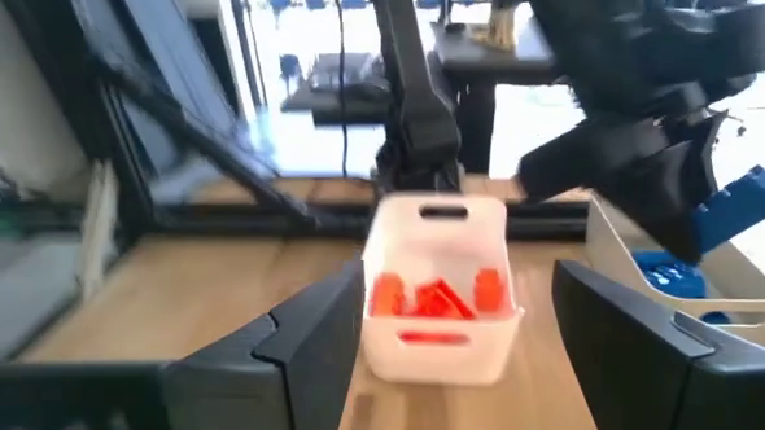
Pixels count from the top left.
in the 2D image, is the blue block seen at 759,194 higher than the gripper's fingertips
yes
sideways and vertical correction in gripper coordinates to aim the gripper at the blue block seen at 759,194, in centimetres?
right 18.6cm / down 2.5cm
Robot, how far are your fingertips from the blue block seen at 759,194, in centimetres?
23.1cm
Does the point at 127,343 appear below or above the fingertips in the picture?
below
